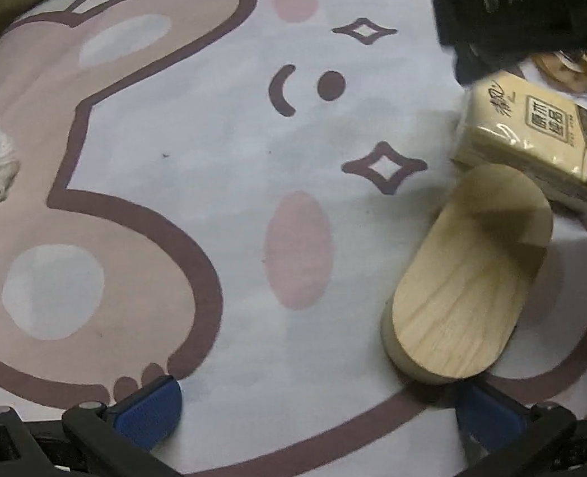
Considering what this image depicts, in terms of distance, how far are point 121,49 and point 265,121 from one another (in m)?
0.123

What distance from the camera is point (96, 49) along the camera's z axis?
237 mm

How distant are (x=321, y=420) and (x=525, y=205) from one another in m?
0.108

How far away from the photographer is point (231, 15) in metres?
0.235

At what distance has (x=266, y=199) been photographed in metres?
0.178

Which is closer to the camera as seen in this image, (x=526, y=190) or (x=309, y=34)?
(x=526, y=190)

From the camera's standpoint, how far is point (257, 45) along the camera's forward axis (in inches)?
8.69

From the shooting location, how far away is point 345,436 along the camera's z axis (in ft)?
0.443

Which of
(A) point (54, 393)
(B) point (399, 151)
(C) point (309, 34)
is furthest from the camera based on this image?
(C) point (309, 34)

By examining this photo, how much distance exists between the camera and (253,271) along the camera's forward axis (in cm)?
16.4

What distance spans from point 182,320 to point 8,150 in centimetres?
14.6

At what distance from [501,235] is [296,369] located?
0.088 metres

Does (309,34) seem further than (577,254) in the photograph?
Yes

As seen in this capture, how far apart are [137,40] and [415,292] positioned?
22.8cm

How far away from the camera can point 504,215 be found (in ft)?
0.443

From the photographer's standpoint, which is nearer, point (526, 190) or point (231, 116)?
point (526, 190)

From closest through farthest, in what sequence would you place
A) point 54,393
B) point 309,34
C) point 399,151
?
point 54,393 < point 399,151 < point 309,34

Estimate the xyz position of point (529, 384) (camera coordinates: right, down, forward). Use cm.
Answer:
(9.3, 5.6, 13.9)

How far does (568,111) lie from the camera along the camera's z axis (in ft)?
0.536

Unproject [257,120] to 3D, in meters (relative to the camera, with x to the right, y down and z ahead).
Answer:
(-0.018, -0.057, 0.197)

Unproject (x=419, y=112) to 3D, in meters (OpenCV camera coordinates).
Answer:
(0.061, -0.063, 0.194)

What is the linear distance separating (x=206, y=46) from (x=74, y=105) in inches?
3.39

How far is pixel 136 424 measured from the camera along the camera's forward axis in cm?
10.6
